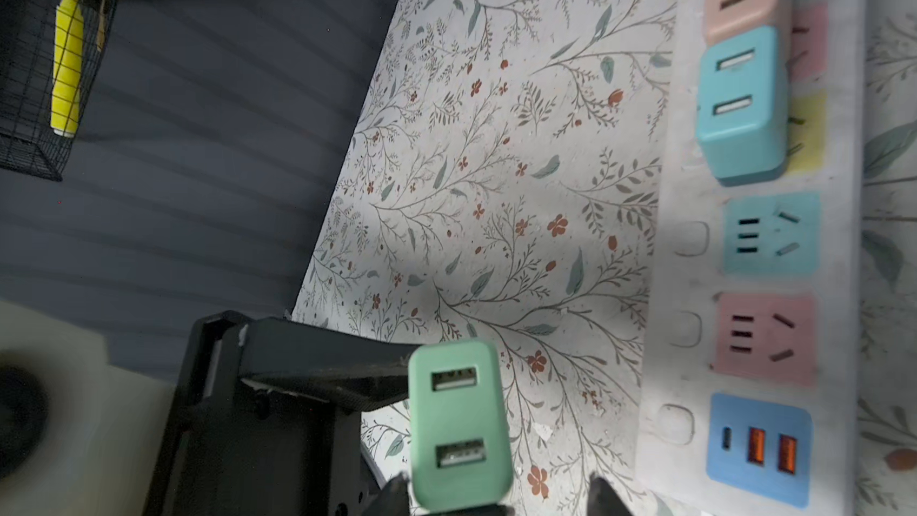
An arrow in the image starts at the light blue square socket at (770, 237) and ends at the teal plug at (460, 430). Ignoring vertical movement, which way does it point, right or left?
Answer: left
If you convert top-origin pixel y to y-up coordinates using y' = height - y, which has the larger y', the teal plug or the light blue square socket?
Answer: the light blue square socket
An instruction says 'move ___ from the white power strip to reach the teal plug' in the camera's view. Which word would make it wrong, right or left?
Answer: right
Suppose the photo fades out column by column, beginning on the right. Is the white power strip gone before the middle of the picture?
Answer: yes
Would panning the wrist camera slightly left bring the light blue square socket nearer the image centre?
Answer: no
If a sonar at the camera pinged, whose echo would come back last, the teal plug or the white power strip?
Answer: the white power strip
